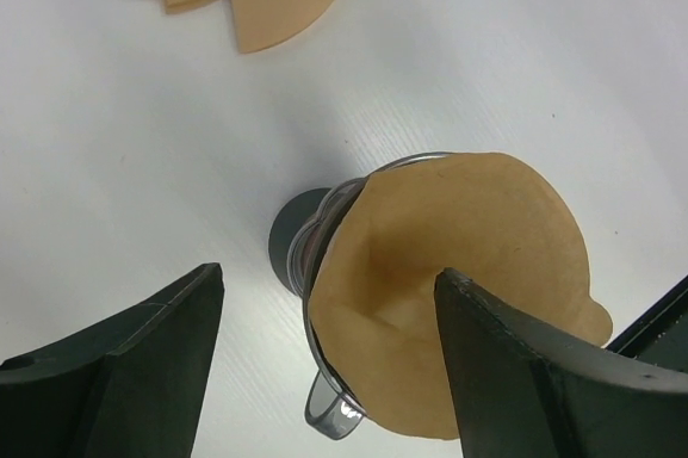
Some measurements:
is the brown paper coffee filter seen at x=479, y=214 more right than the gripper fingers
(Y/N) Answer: Y
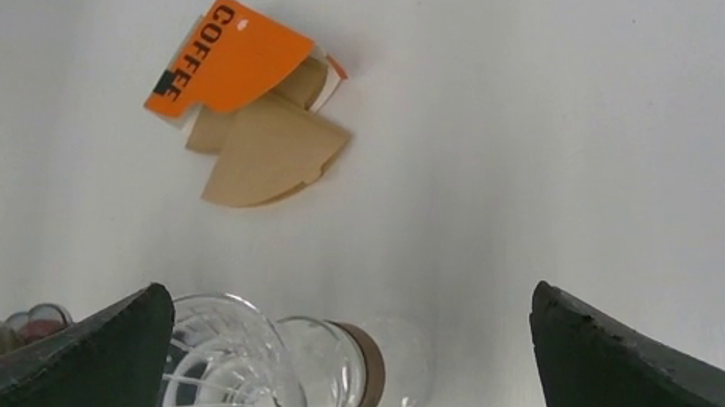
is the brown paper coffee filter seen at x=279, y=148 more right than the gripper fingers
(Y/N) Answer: N
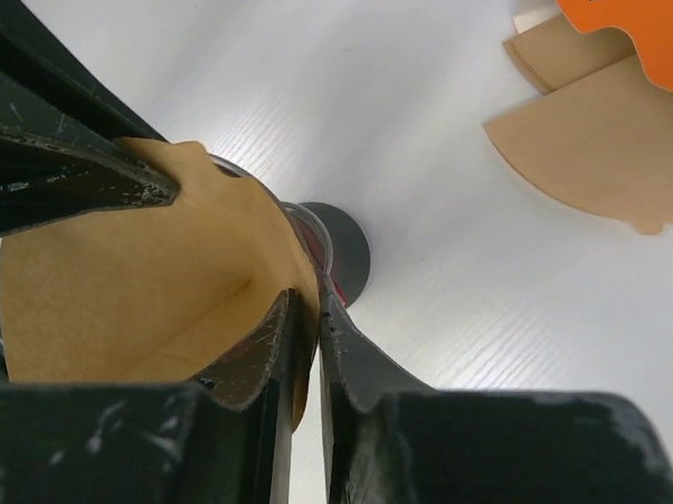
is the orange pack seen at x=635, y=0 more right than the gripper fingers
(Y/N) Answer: Y
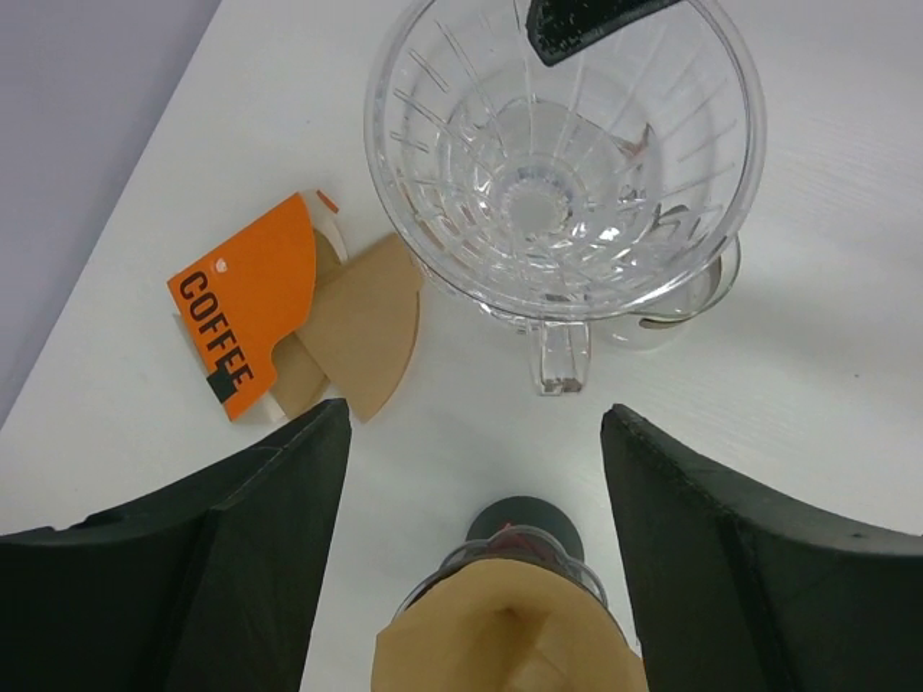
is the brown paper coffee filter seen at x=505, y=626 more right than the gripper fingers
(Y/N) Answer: Y
